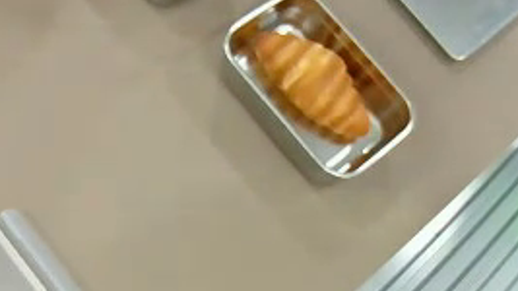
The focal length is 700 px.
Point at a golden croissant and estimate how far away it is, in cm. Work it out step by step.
Location: (301, 68)
Opposite edges: (266, 33), (365, 132)
Apparent size = sqrt((365 - 266)^2 + (132 - 33)^2) = 140 px
Real size ≈ 14.2 cm
Depth = focal length * real size / apparent size = 700 * 14.2 / 140 = 71.0 cm
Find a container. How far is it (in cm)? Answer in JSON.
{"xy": [291, 14], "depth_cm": 70.7}
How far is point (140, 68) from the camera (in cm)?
69.1
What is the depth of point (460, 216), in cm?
87.1
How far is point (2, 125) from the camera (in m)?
0.65
